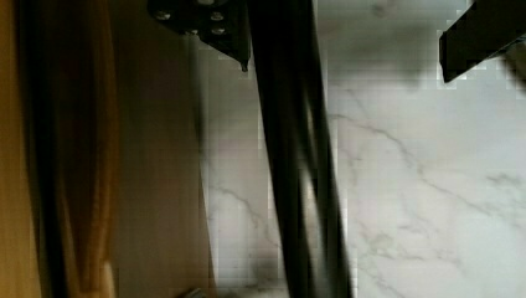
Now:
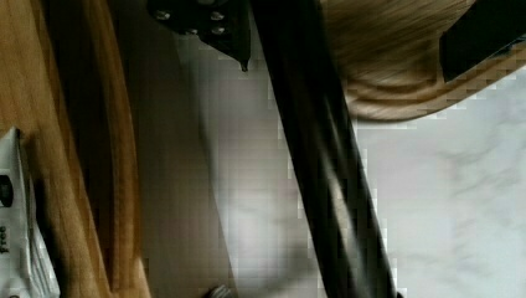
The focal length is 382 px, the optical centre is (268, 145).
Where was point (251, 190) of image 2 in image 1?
[446, 168]
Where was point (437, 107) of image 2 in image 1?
out of view
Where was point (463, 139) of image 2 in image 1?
out of view
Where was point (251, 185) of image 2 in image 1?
[447, 163]
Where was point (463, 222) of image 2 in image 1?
out of view
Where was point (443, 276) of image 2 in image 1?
out of view
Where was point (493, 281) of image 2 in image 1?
out of view
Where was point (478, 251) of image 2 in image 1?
out of view
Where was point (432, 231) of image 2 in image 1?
out of view
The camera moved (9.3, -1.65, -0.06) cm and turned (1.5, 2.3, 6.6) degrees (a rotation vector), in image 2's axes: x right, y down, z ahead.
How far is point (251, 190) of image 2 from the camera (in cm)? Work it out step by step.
Same point in image 1: (446, 168)
Lens distortion: small
Without the rotation = (446, 168) rotated by (-1.5, -2.3, -6.6) degrees = (430, 158)
Disparity in x = 430 - 251 = 179 px
Pixels from centre = 430 - 268 = 162 px
Depth = (focal length * move right - pixels from centre * move ahead) / disparity = (382 * 9.3 - 162 * (-0.06)) / 179 = (3552.6 - (-9.72)) / 179 = 3562.32 / 179 = 19.9 cm
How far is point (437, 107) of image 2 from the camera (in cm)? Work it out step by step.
Same point in image 1: out of view, so can't triangulate
Depth: about 18.7 cm
